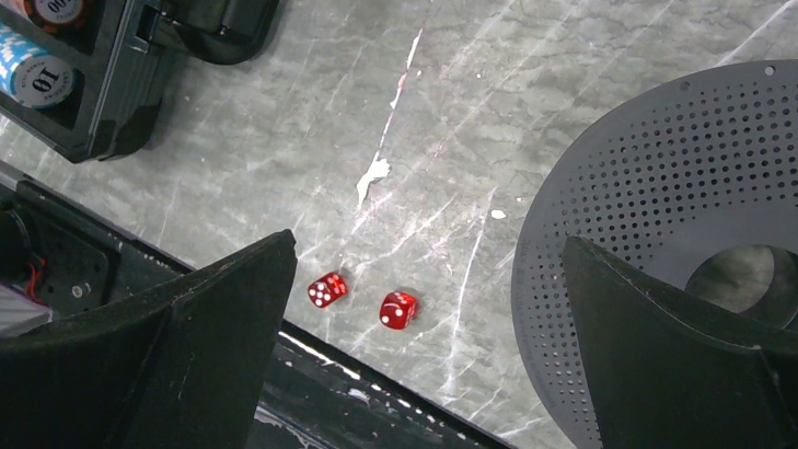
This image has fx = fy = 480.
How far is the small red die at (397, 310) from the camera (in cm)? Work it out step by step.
Physical size ~ 2.2 cm
Edge pixels: (389, 326), (406, 294)
Size in the image = sqrt((406 - 389)**2 + (326 - 294)**2) = 36 px
Depth = focal length * physical size / size in the image = 480 * 2.2 / 36 = 29.3 cm
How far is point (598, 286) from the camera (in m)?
0.115
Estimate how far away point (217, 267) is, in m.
0.110
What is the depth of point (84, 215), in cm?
37.9
